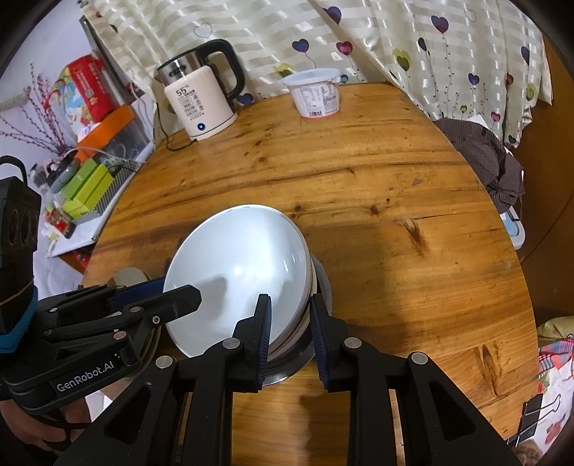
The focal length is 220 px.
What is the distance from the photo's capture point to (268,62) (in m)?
0.47

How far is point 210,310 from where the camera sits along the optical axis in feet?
0.55

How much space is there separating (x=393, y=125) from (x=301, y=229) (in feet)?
0.88

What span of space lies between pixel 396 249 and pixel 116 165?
0.80 metres

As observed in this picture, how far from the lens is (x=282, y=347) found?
0.406ft

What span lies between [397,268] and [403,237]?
0.119 feet

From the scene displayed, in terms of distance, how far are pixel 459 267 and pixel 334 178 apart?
0.19 metres

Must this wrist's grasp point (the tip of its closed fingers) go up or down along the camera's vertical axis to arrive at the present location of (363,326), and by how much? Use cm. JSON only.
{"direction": "down", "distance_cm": 3.3}

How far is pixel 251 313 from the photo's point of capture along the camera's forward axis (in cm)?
16.6

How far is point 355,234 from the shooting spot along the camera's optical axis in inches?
8.72

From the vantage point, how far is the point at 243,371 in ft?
0.22

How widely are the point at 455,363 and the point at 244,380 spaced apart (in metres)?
0.17

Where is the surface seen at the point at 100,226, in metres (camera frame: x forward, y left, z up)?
(0.470, 0.540, 0.051)

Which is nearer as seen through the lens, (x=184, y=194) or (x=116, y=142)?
(x=184, y=194)

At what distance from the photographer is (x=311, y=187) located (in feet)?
0.91

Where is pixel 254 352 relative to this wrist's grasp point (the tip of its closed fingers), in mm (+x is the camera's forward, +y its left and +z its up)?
(-54, 13, -5)

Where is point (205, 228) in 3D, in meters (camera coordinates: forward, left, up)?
(0.169, 0.065, 0.012)

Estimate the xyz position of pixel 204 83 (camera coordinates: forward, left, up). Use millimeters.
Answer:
(386, 189, 370)

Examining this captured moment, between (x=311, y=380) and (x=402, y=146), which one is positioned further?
(x=402, y=146)

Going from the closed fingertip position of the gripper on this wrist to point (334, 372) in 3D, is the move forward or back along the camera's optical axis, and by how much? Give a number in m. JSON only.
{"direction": "back", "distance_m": 0.061}

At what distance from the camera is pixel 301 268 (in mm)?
137

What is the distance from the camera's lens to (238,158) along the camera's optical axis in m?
0.37

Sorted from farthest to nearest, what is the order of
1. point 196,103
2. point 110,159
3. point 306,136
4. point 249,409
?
point 110,159, point 196,103, point 306,136, point 249,409

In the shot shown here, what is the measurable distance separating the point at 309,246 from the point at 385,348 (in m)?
0.13

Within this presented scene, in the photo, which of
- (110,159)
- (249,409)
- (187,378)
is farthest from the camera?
(110,159)

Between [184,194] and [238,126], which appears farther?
[238,126]

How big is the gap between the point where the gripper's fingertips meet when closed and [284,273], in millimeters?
39
